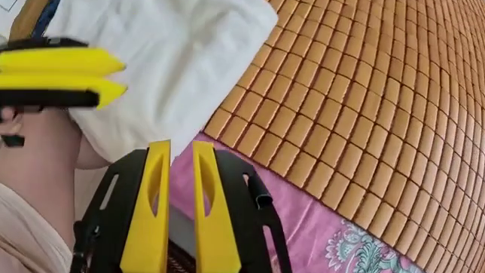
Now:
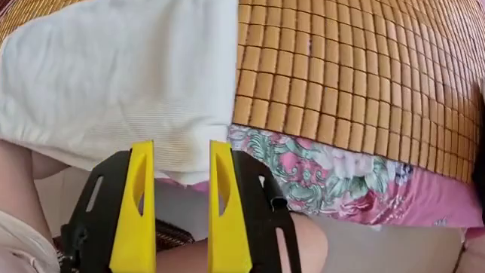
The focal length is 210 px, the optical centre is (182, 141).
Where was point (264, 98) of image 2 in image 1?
[391, 203]
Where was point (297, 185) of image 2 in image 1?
out of view
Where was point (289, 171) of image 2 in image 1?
out of view
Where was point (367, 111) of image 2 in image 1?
[458, 241]
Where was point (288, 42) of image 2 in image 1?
[426, 144]
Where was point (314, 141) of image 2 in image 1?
[411, 261]
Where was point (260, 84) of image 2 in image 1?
[392, 185]
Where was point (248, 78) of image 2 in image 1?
[383, 172]
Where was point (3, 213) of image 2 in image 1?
[28, 207]
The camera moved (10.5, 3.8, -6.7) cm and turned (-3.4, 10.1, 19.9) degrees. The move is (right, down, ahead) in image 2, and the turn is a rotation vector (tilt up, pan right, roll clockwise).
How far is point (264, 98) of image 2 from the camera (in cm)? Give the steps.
In image 1: (391, 203)
Lens distortion: too large to triangulate
Estimated depth ~ 27.3 cm
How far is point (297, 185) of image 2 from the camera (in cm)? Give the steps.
In image 1: out of view, so can't triangulate
Estimated depth ~ 25.9 cm
